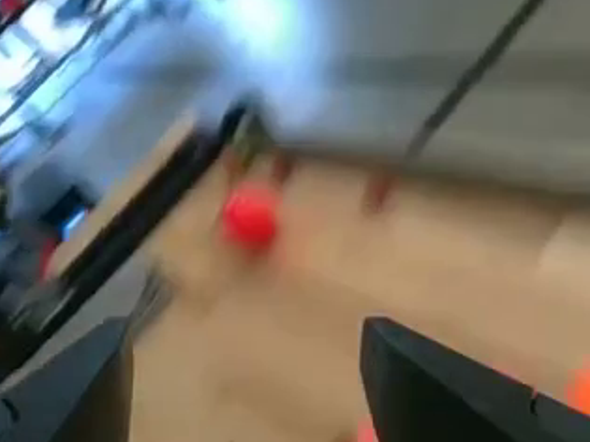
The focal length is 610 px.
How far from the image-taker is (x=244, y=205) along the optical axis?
60.3 centimetres

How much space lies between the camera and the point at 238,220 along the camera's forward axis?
59.9cm

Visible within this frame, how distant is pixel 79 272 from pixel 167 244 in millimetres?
127

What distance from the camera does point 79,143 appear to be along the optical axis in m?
3.990

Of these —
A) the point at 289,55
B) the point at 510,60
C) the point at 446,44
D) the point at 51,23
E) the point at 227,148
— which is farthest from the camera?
the point at 51,23

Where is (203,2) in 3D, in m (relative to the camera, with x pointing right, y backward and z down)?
(-0.712, -4.687, -1.676)

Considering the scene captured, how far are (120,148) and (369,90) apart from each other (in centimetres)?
165.2

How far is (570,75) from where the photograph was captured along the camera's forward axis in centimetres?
202.2

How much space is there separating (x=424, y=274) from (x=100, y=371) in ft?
1.425

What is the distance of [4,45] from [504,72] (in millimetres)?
3281

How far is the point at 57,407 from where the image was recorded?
2.62 inches

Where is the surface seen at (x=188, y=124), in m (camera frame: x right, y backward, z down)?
(-0.166, -0.936, -0.149)

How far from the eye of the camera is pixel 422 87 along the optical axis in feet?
7.800

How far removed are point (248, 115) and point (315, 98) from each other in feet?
6.530

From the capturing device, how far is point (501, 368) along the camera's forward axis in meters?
0.408

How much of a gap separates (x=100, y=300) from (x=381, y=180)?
344 mm

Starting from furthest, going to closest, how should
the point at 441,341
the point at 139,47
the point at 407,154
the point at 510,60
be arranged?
the point at 139,47, the point at 510,60, the point at 407,154, the point at 441,341

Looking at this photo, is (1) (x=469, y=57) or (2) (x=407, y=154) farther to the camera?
(1) (x=469, y=57)

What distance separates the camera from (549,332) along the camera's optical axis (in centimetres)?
40.9

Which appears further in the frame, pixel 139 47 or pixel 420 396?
pixel 139 47

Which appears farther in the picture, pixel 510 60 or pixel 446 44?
pixel 446 44

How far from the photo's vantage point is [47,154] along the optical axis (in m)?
4.116

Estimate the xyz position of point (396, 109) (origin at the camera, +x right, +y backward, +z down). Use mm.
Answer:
(366, -2362, -413)
